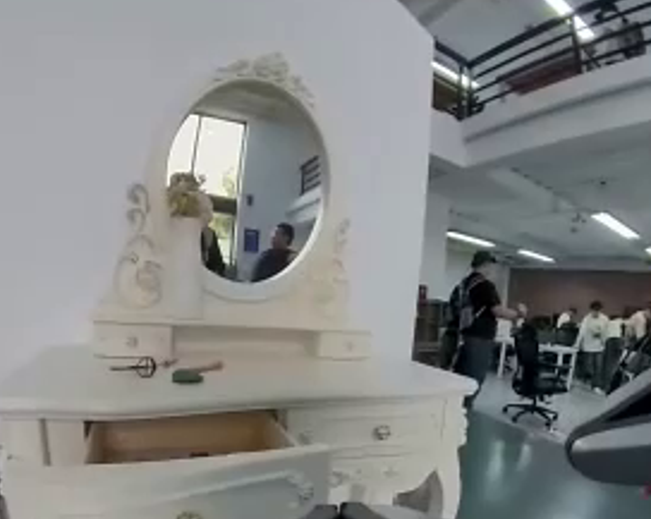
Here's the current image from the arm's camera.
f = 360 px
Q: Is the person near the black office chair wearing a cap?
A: Yes, a dark cap.
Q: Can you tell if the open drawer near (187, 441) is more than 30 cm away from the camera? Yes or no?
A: yes
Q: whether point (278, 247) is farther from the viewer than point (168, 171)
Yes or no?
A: yes
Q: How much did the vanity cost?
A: The photo doesn't show its price, so I can't tell.
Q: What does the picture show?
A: A cream-white vanity table with a mirror and an open drawer stands against a white wall, with people and office furniture in a large room to the right.
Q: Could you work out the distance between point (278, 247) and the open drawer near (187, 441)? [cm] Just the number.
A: 61.4
